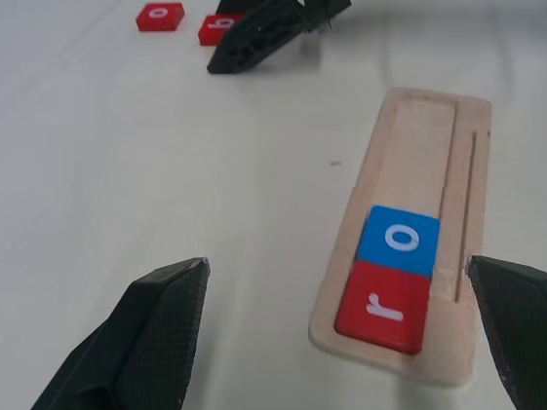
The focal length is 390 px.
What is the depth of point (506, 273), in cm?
8.5
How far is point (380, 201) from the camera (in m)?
0.173
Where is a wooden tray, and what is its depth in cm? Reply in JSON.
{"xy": [426, 160], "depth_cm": 18.8}
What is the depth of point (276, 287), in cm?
15.5
